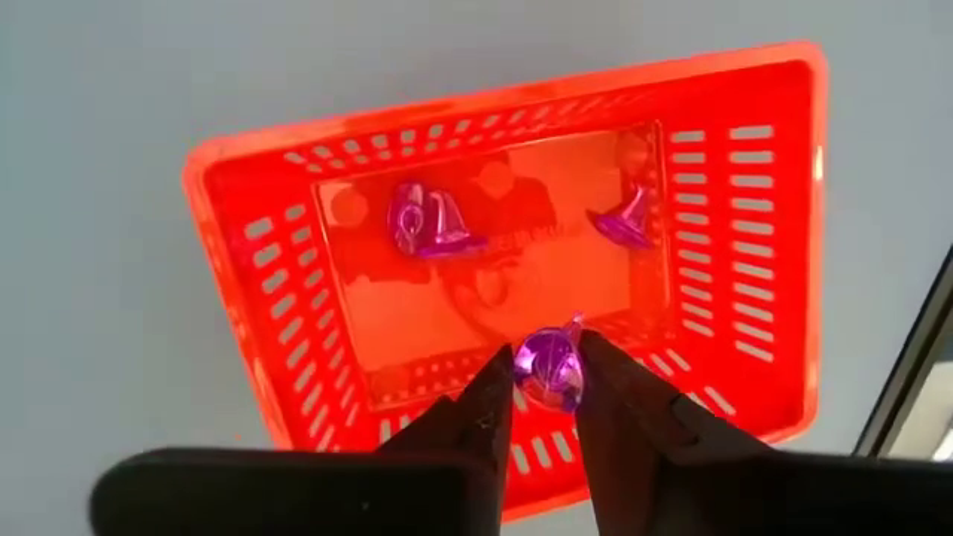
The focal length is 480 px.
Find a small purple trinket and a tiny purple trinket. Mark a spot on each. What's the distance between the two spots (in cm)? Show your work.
Small purple trinket: pixel (620, 224), depth ~ 17.2 cm
Tiny purple trinket: pixel (432, 235), depth ~ 16.1 cm
Gap in the image plane ~ 6.6 cm
Depth gap = 17.2 - 16.1 = 1.1 cm
Distance = sqrt(gap in the image plane**2 + depth gap**2) = sqrt(6.6**2 + 1.1**2) = 6.7 cm
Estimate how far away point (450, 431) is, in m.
0.06
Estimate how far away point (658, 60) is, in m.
0.17
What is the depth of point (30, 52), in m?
0.13
